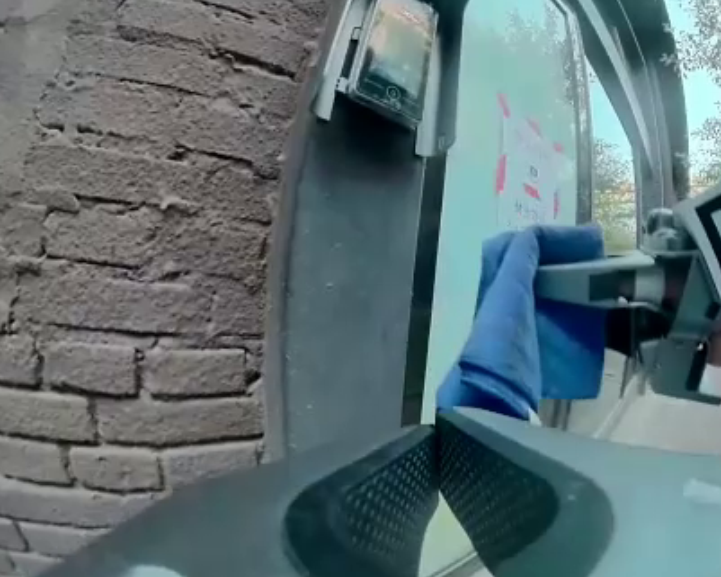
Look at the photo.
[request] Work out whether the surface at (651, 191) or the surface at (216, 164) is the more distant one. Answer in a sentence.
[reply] The surface at (651, 191) is deeper.
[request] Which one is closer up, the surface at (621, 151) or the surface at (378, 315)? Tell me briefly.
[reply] the surface at (378, 315)
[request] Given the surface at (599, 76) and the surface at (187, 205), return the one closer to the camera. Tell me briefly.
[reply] Should be the surface at (187, 205).
